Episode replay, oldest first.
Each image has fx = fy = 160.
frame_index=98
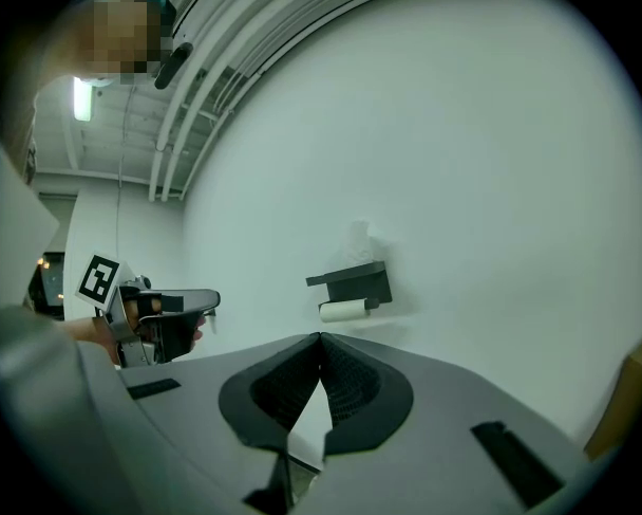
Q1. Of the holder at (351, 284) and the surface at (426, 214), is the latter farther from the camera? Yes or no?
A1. No

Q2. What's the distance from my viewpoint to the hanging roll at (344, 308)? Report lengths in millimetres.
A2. About 320 millimeters

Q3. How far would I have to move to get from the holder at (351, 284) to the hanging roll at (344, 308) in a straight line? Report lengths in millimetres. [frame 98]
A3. About 103 millimeters

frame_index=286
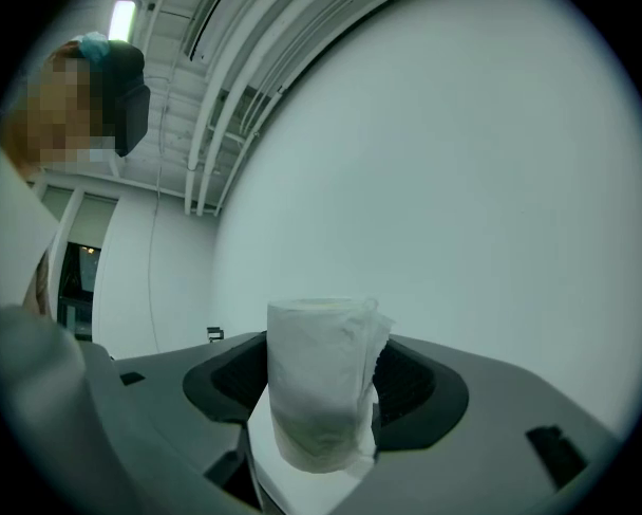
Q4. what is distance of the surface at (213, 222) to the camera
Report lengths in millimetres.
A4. About 1969 millimeters

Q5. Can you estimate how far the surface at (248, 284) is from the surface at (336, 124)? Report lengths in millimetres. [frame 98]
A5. About 721 millimeters

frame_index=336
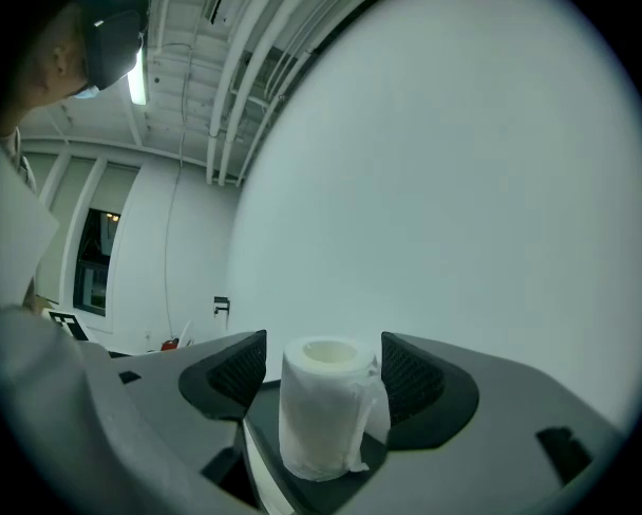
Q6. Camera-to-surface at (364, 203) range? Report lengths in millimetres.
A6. About 169 millimeters

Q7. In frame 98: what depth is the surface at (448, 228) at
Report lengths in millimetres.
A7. About 283 millimeters

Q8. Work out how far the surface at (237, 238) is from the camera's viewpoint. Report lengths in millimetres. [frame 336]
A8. About 1086 millimeters

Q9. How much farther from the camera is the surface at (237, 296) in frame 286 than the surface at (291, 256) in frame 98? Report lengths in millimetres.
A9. 200 millimeters

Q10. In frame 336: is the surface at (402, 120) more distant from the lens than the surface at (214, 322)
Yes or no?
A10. No

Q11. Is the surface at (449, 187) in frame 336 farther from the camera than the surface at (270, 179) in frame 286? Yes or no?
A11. No

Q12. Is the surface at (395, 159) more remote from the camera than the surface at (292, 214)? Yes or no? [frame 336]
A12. No

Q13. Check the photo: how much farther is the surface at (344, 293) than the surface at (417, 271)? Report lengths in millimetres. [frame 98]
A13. About 103 millimeters

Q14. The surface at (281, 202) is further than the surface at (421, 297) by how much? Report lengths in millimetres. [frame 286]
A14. About 335 millimeters

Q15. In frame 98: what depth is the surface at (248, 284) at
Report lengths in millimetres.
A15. About 687 millimeters

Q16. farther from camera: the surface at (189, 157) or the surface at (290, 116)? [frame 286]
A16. The surface at (189, 157)

